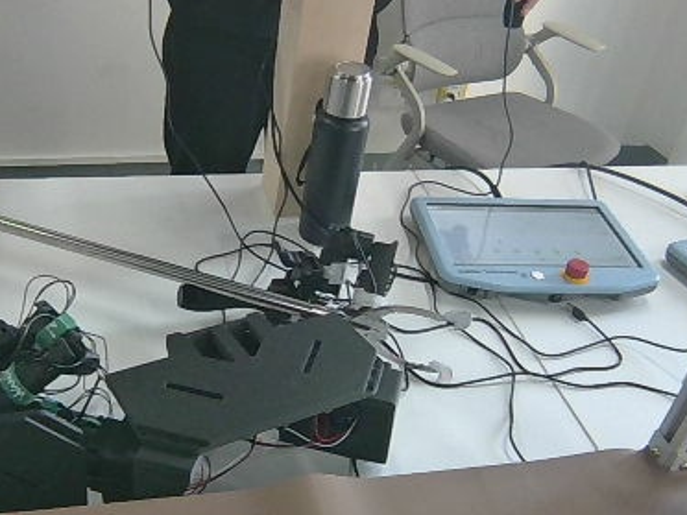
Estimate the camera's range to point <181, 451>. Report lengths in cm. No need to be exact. Its depth is about 67 cm.
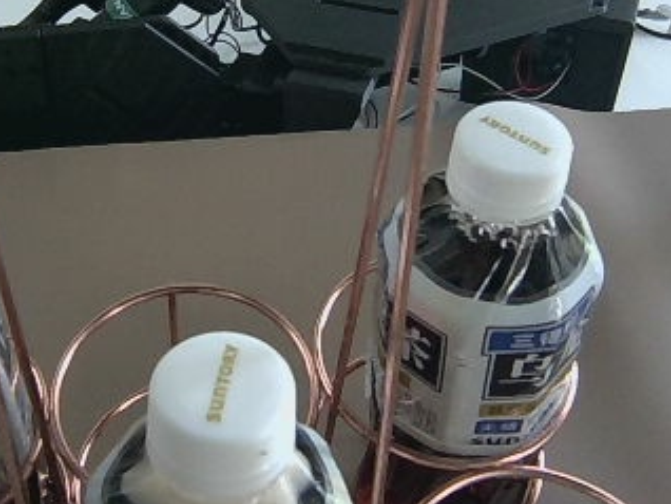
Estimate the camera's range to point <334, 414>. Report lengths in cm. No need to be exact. Its depth is about 31 cm.
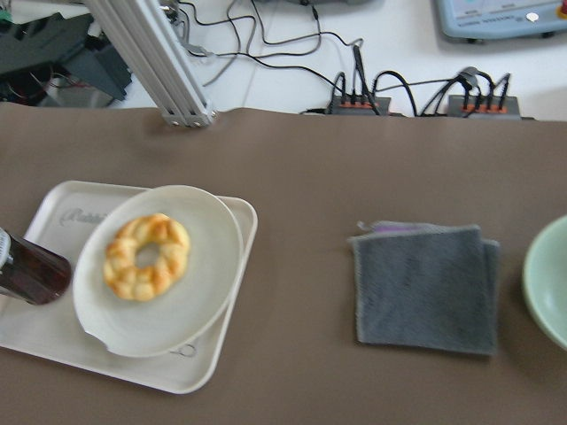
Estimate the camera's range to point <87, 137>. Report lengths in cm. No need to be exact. Its depth is about 67 cm.
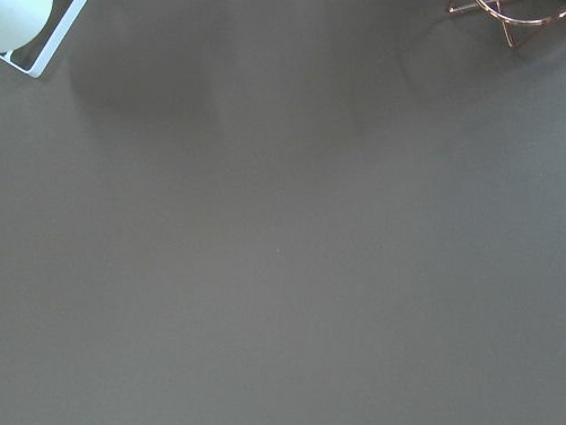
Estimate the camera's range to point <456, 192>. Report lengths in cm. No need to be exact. Its depth is about 42 cm.
